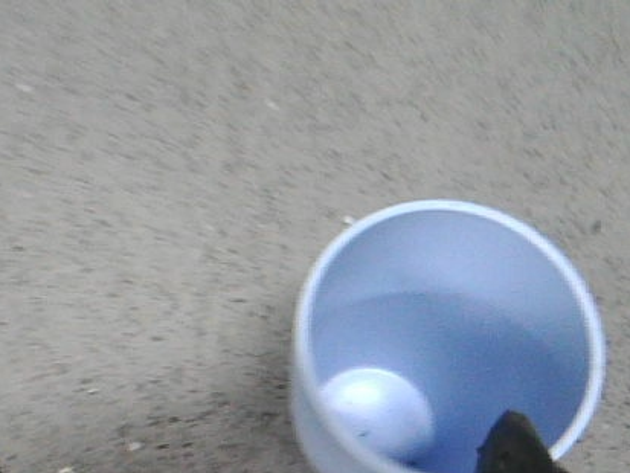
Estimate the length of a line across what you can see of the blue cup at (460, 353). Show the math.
Physical span ≈ 7.9 cm
Opposite edges: (293, 353), (604, 353)
Span in the image = 604 − 293 = 311 px
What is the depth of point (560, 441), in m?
0.188
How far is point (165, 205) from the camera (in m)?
0.323
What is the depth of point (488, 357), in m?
0.241
